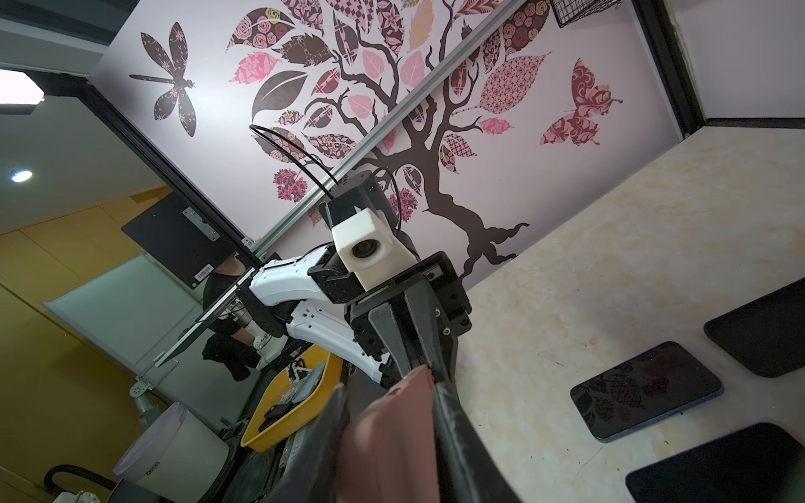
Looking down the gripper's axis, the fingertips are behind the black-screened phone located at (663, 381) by 0.168 metres.
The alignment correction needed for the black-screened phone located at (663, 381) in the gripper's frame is 0.336 metres right and 0.212 metres down.
